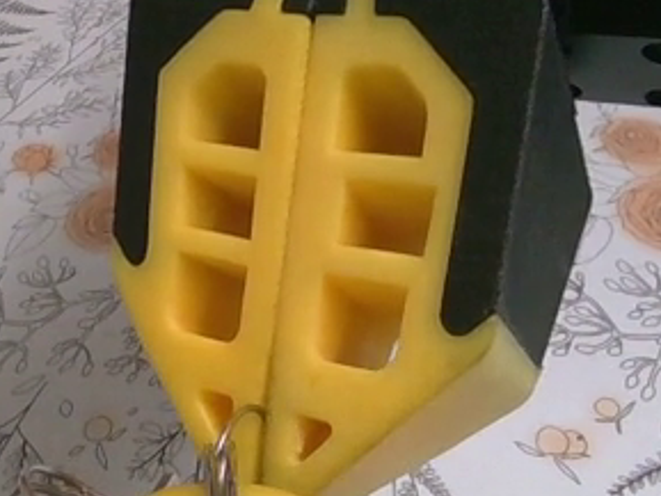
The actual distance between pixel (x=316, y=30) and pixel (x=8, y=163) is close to 0.29 metres.
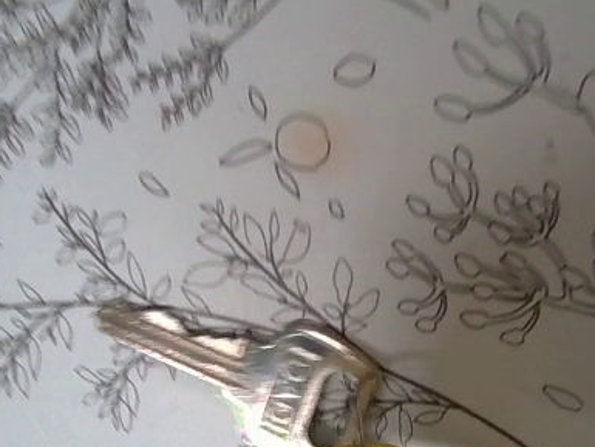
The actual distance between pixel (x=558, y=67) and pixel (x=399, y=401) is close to 0.06 metres.
